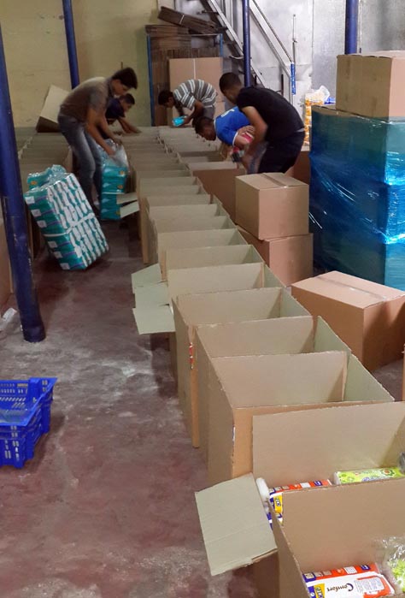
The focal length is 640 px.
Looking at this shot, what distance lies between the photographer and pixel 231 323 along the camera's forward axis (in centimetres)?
242

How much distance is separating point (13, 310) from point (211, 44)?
694 cm

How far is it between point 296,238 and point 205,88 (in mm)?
3677

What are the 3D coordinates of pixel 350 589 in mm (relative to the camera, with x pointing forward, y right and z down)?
(1553, 357, 700)

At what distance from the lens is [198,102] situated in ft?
24.1

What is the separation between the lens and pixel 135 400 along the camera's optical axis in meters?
3.03

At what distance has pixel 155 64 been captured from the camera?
9.52m

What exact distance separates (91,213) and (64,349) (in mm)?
1831

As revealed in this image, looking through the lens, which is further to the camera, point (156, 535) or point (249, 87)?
point (249, 87)

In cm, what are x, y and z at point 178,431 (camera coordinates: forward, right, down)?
(277, -10, 57)

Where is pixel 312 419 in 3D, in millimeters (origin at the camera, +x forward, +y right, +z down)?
(1789, 305, 334)

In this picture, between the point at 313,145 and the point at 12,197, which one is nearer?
the point at 12,197

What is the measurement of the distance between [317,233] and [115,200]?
2189 millimetres

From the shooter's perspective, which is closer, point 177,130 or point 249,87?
point 249,87

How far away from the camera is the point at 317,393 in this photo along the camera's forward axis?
220 cm

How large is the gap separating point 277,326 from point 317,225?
2.50 meters

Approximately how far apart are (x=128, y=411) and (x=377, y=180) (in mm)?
2004

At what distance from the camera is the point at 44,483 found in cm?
246

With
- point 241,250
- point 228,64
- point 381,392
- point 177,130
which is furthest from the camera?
point 228,64

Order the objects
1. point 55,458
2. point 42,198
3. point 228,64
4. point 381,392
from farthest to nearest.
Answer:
point 228,64, point 42,198, point 55,458, point 381,392

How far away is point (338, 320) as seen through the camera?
3219 mm

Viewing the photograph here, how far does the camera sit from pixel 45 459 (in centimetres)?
261

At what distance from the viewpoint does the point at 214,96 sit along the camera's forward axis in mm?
7523
